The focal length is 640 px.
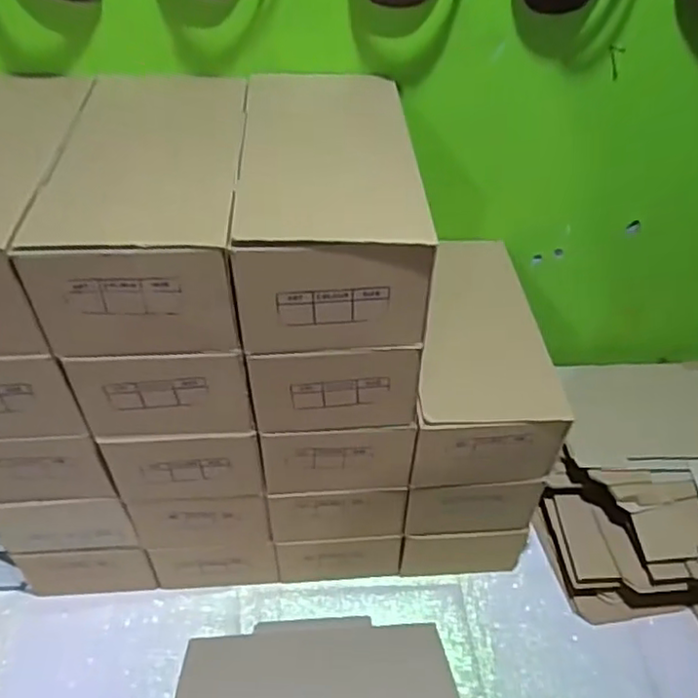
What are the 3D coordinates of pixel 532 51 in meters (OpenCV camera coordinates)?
(0.175, -0.284, 0.606)

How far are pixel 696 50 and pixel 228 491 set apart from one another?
2.040ft

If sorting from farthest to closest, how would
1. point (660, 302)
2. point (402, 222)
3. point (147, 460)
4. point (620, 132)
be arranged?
point (660, 302) → point (620, 132) → point (147, 460) → point (402, 222)

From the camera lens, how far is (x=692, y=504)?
723mm

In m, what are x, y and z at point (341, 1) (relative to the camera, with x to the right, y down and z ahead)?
(-0.007, -0.309, 0.566)

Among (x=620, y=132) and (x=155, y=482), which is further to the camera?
(x=620, y=132)

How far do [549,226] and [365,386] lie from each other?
0.370 metres

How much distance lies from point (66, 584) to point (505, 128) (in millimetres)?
709

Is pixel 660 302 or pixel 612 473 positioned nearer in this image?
pixel 612 473

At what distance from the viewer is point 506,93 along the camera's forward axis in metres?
0.635

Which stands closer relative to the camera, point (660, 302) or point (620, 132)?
point (620, 132)

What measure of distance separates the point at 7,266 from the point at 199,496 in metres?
0.293

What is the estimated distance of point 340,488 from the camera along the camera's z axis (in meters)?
0.634

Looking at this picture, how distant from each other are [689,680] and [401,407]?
480 millimetres

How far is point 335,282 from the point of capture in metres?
0.440

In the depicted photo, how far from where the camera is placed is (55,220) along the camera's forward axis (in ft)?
1.420

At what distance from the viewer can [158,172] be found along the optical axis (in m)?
0.478

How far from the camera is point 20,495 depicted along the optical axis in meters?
0.607

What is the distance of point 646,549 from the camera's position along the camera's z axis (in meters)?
0.703

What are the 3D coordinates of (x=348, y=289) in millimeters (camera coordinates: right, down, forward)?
(0, -42, 446)

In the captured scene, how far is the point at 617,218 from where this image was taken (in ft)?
2.471

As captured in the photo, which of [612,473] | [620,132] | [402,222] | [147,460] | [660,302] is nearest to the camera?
[402,222]

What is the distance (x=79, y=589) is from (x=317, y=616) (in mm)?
285
